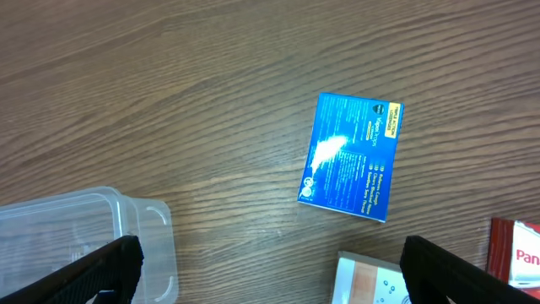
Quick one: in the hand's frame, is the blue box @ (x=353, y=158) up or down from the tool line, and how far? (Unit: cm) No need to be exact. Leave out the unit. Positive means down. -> 4
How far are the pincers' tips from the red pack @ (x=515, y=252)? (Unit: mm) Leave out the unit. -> 246
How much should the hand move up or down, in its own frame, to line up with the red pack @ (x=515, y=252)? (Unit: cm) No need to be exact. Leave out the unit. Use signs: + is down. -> 10
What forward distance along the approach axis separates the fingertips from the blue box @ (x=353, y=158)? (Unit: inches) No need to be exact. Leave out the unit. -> 6
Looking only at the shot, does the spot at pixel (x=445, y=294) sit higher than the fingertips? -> no
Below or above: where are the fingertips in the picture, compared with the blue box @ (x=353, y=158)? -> below
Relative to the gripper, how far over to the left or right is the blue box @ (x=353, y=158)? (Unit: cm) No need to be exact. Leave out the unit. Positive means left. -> -8
